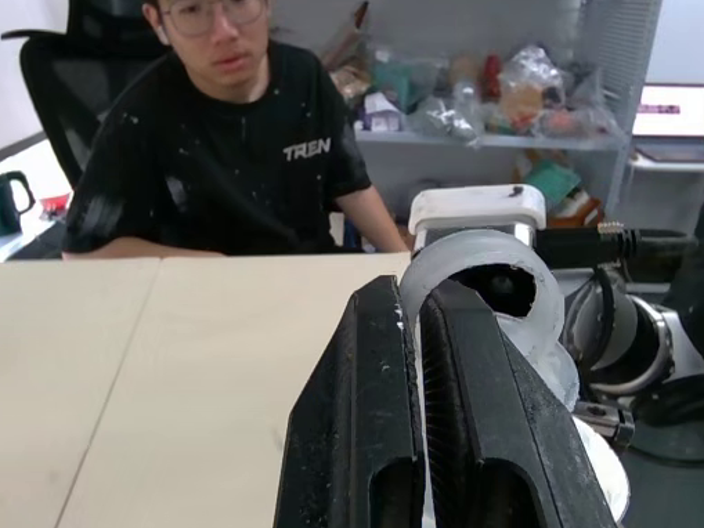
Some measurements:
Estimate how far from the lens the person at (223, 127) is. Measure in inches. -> 34.3 inches
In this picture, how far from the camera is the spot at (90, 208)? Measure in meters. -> 0.846 meters
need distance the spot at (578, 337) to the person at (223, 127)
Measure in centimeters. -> 71.8 centimeters
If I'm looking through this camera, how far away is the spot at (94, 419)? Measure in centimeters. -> 44.1 centimeters
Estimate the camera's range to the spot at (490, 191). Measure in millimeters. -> 175 millimeters
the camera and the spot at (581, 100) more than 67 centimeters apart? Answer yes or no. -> yes
